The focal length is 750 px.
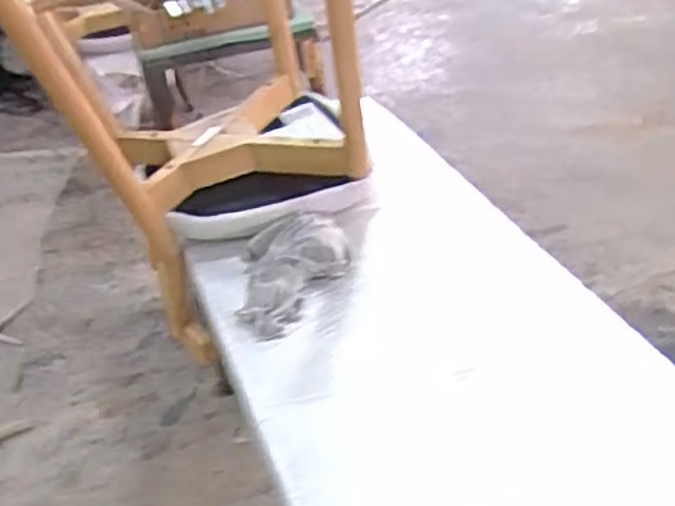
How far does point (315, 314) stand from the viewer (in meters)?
1.084

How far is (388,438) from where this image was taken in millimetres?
898

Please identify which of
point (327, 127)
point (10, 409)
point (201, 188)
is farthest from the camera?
point (10, 409)

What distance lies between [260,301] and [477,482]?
0.410 m

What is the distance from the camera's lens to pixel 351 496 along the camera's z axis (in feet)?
2.743

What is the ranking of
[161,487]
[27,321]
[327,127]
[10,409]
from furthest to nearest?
[27,321] > [10,409] > [161,487] > [327,127]

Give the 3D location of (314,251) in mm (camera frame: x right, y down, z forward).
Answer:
(-35, -3, 1168)

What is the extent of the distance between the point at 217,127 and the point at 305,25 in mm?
418

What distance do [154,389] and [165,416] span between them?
0.301ft

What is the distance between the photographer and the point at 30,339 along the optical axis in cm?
242.3

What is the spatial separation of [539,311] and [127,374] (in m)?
1.326

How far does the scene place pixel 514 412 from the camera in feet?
2.965

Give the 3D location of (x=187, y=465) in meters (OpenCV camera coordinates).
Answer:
(-0.352, 0.499, 1.788)

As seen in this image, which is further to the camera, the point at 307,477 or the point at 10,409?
the point at 10,409

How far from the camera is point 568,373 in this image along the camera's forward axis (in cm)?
95.3

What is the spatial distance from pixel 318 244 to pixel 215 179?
236 millimetres

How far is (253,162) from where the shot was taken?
4.149 feet

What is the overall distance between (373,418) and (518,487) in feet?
0.652

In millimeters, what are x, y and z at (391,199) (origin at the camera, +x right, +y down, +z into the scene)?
(94, -93, 1310)

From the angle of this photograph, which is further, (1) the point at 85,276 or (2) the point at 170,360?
(1) the point at 85,276

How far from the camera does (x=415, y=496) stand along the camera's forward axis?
0.826 meters

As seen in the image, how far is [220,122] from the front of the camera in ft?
4.457

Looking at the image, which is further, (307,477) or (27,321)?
(27,321)
